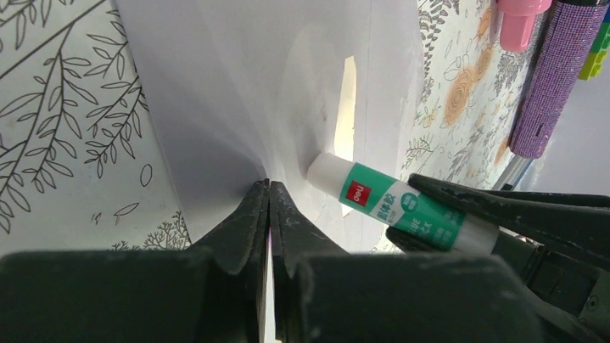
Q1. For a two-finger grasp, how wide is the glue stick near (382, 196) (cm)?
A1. 1.7 cm

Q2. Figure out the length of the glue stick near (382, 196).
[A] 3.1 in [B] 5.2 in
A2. [A]

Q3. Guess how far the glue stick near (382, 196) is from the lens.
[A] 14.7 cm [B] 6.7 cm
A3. [A]

